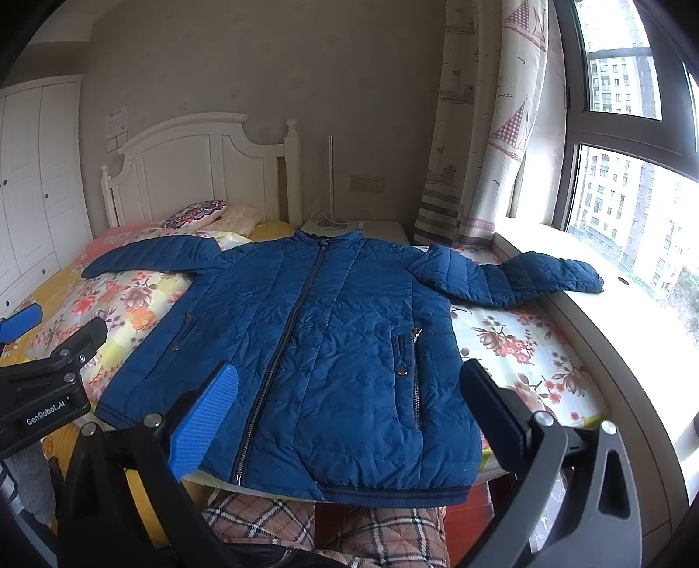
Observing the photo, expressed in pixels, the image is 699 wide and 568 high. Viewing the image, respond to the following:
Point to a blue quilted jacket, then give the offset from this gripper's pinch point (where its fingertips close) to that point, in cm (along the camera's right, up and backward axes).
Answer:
(315, 332), offset (-5.0, -3.0, -26.4)

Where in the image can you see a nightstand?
(350, 230)

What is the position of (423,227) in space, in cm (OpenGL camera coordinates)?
(32.9, 26.3, -112.5)

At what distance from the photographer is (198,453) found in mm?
69

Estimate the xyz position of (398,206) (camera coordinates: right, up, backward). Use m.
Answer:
(0.268, 0.435, -1.378)

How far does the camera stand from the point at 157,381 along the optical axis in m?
0.287

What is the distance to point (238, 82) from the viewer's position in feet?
3.403

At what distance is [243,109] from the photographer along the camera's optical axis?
1.116m

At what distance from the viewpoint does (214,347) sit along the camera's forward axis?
1.149 ft

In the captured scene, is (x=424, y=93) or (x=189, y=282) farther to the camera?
(x=424, y=93)

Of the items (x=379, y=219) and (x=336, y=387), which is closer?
(x=336, y=387)

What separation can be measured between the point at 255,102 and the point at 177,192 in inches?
27.49

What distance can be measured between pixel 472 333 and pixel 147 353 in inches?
21.44

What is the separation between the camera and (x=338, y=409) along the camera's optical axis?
275mm

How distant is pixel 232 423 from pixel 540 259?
2.145 ft

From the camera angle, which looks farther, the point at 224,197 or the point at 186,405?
the point at 224,197

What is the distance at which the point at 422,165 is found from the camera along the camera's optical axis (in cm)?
125.8

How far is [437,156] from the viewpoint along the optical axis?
99.4cm

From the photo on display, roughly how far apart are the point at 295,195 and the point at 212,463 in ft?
4.282
